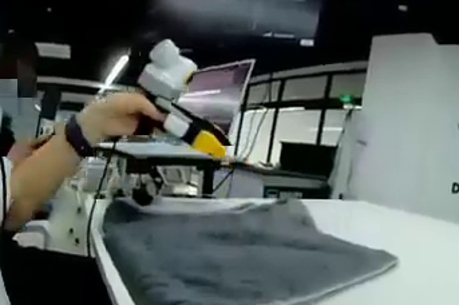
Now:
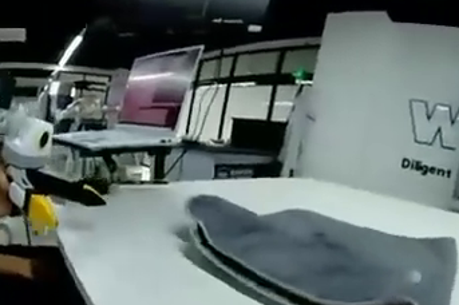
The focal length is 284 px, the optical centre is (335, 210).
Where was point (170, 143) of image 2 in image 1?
[218, 158]
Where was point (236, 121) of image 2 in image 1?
[284, 144]
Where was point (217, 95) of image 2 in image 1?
[265, 119]
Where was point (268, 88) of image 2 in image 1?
[316, 113]
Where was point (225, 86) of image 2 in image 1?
[273, 110]
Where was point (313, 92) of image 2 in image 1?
[362, 117]
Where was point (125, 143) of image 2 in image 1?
[170, 153]
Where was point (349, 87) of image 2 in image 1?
[398, 111]
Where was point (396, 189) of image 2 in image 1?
[444, 213]
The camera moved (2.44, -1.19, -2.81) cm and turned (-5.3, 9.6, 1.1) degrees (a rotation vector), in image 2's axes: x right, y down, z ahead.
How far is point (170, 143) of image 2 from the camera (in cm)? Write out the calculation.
In image 1: (218, 158)
Lens distortion: too large to triangulate
Estimated depth ≈ 58.4 cm
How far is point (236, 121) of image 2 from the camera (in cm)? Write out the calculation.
In image 1: (284, 144)
Lens distortion: too large to triangulate
Estimated depth ≈ 400.9 cm
